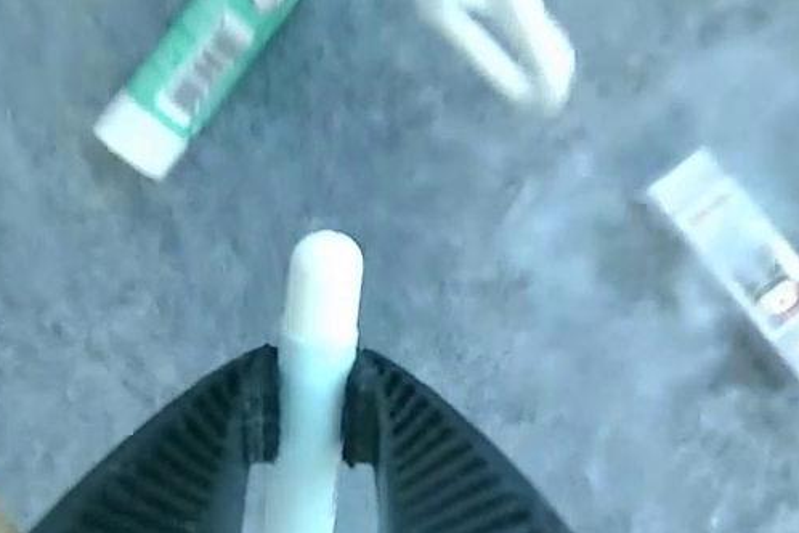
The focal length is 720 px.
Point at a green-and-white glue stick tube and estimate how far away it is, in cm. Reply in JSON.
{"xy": [227, 37], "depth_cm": 17.1}
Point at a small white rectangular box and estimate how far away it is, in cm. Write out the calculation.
Pixel: (756, 270)
Endpoints: (732, 298), (792, 247)
Apparent size = √((792 − 732)² + (298 − 247)²) = 79 px
Real size ≈ 1.7 cm
Distance = focal length × real size ÷ apparent size = 720 × 1.7 ÷ 79 = 15.5 cm
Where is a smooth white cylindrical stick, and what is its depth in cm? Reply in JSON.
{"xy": [323, 286], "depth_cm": 11.8}
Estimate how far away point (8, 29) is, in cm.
19.2
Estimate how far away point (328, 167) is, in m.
0.185
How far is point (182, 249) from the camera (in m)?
0.187
